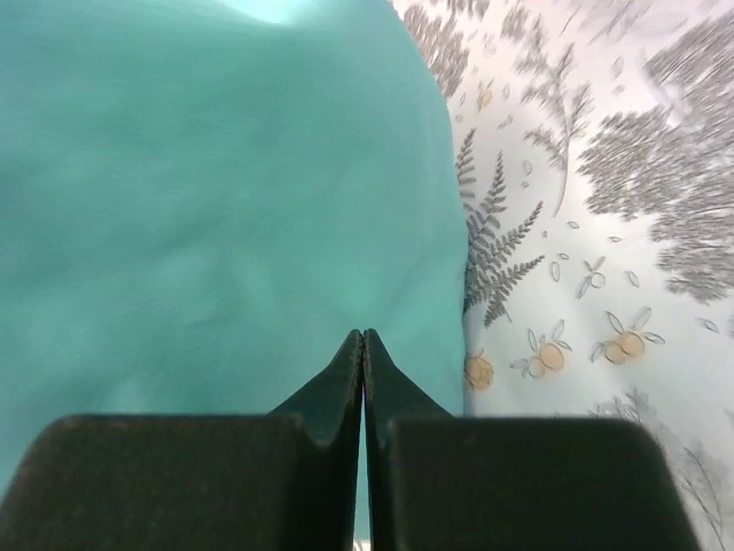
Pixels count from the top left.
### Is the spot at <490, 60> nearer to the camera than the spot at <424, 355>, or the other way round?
spot at <424, 355>

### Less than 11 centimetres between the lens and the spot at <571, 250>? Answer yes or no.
no

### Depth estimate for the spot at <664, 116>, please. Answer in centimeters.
20.0

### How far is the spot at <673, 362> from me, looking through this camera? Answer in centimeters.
18.3

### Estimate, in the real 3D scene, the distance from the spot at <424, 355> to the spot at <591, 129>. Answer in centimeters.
14.2

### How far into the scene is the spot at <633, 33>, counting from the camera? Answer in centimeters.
21.6

